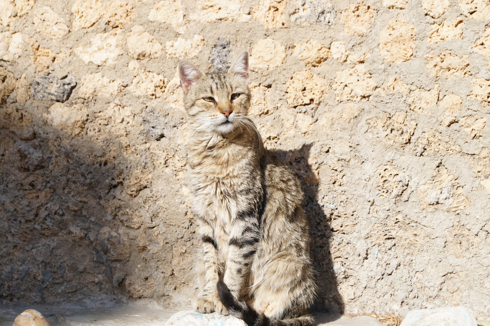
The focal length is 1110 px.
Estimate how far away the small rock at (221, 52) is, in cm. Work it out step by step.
Opposite edges: (222, 37), (218, 71)
Actual size: about 6.5 cm
Size in the image = sqrt((222 - 218)^2 + (71 - 37)^2) = 34 px
Depth = focal length * actual size / size in the image = 1110 * 6.5 / 34 = 212.2 cm
